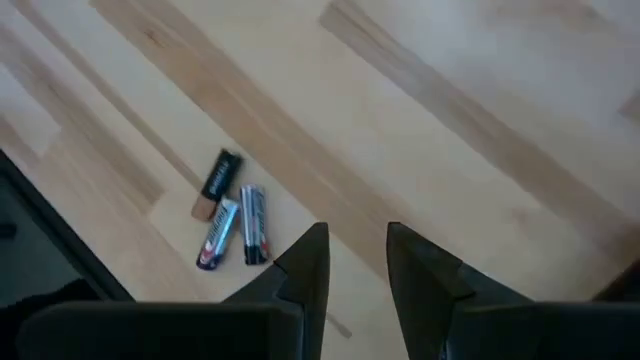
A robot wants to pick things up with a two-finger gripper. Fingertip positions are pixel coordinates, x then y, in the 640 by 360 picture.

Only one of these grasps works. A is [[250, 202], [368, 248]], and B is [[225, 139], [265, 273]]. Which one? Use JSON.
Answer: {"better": "B", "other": "finger_hits_object"}

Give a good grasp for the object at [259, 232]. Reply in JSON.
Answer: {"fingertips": [[177, 219], [290, 215]]}

